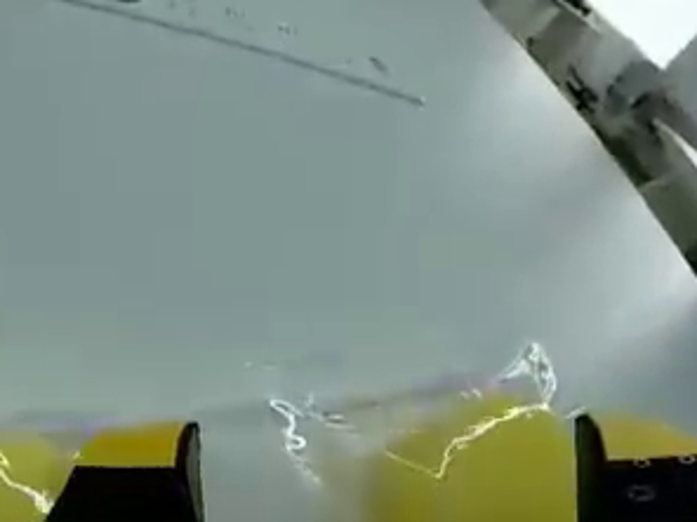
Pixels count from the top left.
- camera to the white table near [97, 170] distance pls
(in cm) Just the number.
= 17.8
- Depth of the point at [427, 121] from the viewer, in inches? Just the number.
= 14.5
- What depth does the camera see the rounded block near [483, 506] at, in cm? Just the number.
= 13.7
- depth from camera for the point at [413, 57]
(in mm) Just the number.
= 438
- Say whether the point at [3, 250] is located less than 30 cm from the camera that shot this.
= Yes
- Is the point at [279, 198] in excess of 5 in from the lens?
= Yes
